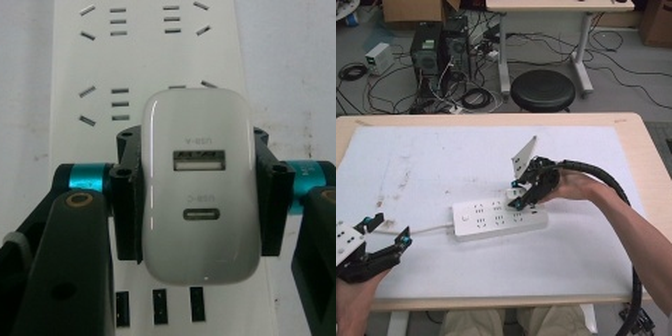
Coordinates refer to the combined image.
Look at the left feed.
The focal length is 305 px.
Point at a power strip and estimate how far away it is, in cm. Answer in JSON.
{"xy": [149, 48], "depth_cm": 13.8}
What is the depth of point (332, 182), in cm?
9.0
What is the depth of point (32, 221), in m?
0.078
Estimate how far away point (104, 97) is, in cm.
13.2
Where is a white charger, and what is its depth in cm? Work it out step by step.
Location: (199, 203)
Opposite edges: (201, 88), (201, 284)
Size in pixels = 284 - 88 = 196 px
Physical size ≈ 6.2 cm
Distance = focal length * physical size / size in pixels = 305 * 6.2 / 196 = 9.6 cm
